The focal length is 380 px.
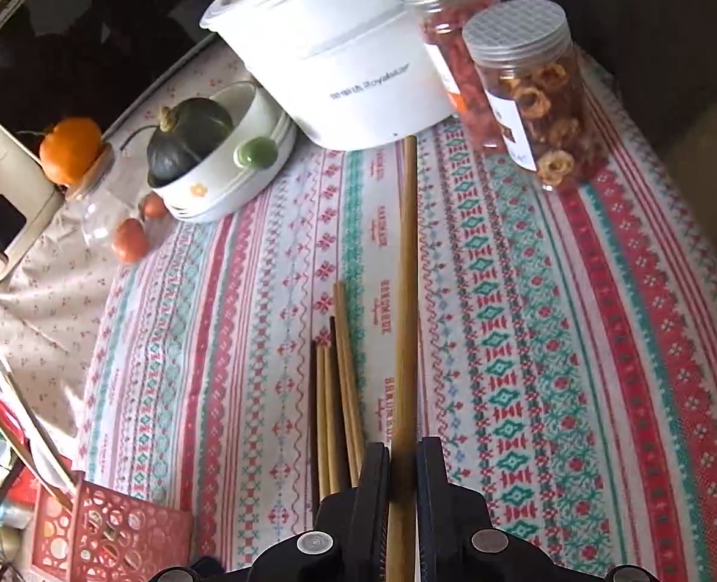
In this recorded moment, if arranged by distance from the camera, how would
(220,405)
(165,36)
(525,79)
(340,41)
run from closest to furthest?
(525,79)
(340,41)
(220,405)
(165,36)

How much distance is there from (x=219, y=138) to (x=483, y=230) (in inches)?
11.13

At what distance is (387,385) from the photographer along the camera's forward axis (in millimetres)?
271

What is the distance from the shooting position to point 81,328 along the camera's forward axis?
724 mm

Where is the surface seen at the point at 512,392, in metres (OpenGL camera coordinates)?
(0.082, -0.054, -0.228)

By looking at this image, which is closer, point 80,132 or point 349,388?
point 349,388

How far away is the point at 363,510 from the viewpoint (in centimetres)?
8.6

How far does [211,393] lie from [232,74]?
499mm

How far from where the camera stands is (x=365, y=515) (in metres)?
0.084

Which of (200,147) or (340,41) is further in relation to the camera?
(200,147)

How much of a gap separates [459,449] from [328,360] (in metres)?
0.113

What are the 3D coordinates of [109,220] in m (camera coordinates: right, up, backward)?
(-0.313, 0.093, -0.502)

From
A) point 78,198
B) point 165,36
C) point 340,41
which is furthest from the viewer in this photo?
point 165,36

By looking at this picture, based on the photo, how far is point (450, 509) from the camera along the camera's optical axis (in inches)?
3.32

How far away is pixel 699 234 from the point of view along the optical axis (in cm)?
21.5

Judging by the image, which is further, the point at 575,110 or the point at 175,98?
the point at 175,98

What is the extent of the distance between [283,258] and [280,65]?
0.162 m

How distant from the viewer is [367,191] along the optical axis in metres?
0.375

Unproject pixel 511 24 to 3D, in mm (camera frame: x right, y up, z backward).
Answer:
(79, 149, -207)

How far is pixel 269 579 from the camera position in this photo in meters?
0.065

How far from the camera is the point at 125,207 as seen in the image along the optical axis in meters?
0.513

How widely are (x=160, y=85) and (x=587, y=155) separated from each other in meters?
0.583

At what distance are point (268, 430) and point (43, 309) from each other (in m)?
0.627
